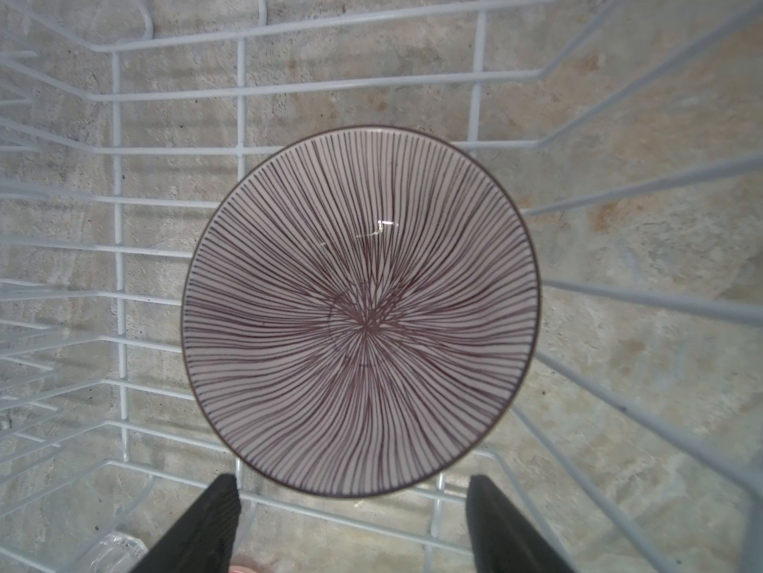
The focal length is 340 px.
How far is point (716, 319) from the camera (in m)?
0.148
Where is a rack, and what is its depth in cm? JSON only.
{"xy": [118, 207], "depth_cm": 22.3}
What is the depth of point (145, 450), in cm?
24.2
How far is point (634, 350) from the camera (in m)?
0.157
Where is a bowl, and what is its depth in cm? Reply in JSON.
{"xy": [360, 311], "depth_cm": 14.6}
